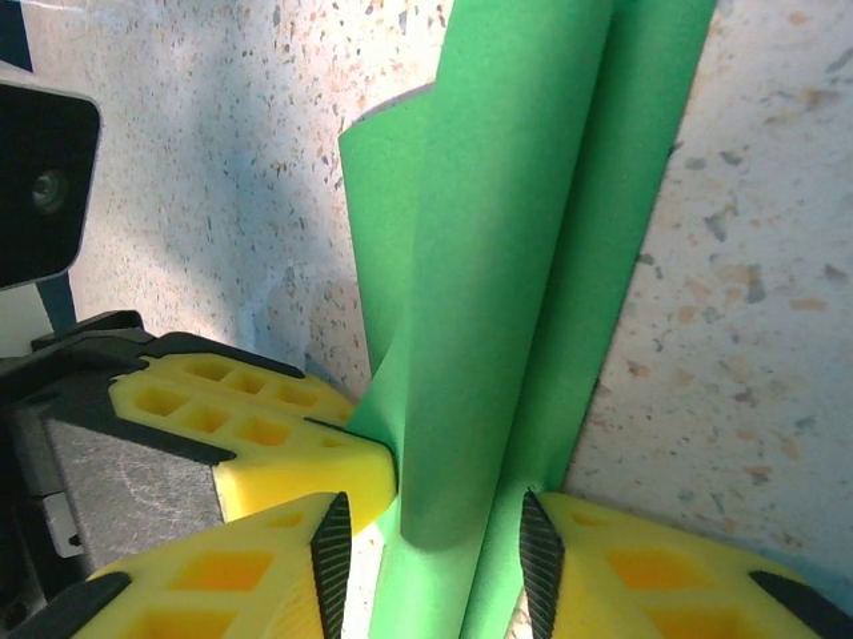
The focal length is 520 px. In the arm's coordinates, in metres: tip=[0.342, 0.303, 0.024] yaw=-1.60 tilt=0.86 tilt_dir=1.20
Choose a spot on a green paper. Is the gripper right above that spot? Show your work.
Green paper: at (656, 36)
Going straight down, the gripper lands at: (441, 515)
Error right in the image ≈ 0.029 m
Error up in the image ≈ 0.076 m
Image right, in the arm's axes = (cos(yaw), sin(yaw)) = (cos(-1.60), sin(-1.60)) = (-0.029, -1.000)
Image up, in the arm's axes = (-sin(yaw), cos(yaw)) = (1.000, -0.029)
Move = error right × image right + error up × image up = 0.029 × (-0.029, -1.000) + 0.076 × (1.000, -0.029) = (0.075, -0.031) m
New position = tip + move = (0.342, 0.303) + (0.075, -0.031) = (0.417, 0.272) m
Length of the move = √(0.075² + (-0.031)²) = 0.081 m
Lined up (within 0.02 m)? 0.081 ≥ 0.02, so no
